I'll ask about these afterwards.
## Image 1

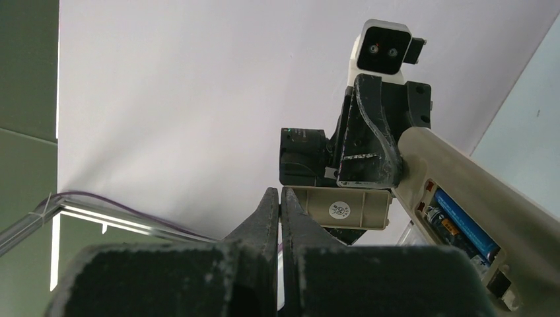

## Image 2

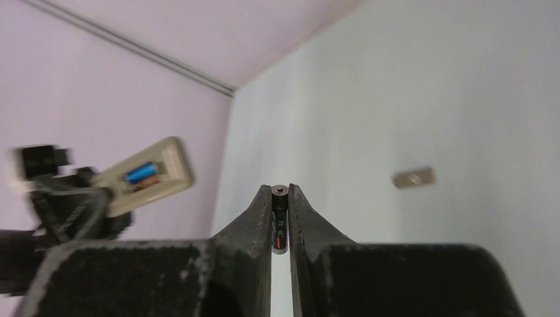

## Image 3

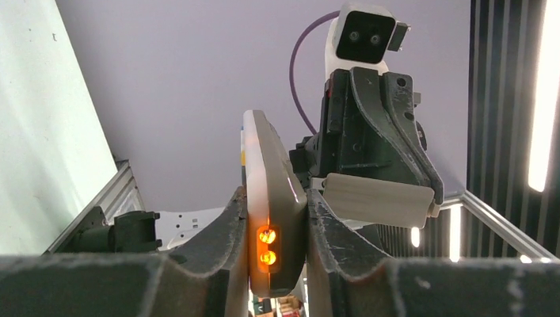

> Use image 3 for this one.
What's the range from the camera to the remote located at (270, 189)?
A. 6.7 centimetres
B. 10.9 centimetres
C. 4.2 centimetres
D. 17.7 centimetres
B. 10.9 centimetres
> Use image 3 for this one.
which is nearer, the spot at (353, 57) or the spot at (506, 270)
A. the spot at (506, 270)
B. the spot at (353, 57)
A. the spot at (506, 270)
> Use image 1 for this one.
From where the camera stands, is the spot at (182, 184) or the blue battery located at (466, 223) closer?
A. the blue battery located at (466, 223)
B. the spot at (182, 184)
A. the blue battery located at (466, 223)
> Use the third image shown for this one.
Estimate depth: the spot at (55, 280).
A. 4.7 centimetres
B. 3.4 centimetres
B. 3.4 centimetres
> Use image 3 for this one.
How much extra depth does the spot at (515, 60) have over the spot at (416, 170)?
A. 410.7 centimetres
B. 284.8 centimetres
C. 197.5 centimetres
C. 197.5 centimetres
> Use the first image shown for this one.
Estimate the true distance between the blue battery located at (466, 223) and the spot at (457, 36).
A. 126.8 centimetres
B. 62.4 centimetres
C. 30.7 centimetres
B. 62.4 centimetres
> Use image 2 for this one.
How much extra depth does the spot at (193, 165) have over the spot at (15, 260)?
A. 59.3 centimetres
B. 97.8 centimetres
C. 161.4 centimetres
A. 59.3 centimetres
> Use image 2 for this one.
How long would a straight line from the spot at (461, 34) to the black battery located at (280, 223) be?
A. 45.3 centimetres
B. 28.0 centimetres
A. 45.3 centimetres
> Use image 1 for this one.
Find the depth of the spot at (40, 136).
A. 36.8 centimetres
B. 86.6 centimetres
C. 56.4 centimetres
B. 86.6 centimetres
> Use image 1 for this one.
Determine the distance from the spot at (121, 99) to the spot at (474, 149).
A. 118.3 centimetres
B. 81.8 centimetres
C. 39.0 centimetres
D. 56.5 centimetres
B. 81.8 centimetres
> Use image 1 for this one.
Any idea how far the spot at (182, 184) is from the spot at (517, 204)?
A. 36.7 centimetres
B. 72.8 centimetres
B. 72.8 centimetres
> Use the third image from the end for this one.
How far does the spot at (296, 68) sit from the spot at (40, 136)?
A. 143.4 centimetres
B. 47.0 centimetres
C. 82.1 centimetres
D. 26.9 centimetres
C. 82.1 centimetres
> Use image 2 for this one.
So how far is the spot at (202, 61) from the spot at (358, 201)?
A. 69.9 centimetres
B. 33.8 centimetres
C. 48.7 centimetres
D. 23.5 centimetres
A. 69.9 centimetres
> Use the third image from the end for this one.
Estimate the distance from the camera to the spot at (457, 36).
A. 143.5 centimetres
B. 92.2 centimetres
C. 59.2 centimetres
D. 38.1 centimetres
C. 59.2 centimetres
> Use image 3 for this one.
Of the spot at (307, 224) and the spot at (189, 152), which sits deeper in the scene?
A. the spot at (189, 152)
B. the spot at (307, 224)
A. the spot at (189, 152)
